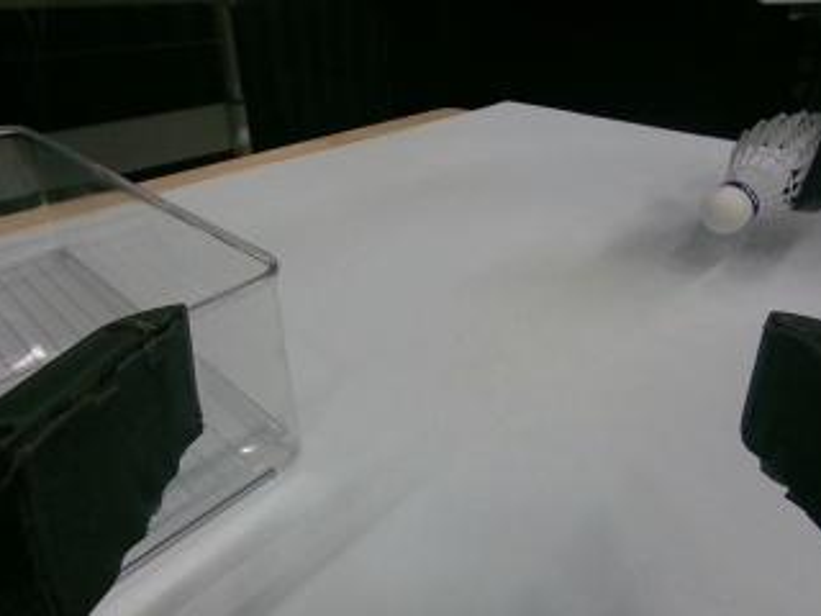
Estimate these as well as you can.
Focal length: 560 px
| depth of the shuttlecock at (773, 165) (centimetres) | 30.9 |
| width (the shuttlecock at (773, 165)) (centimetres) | 4.2 |
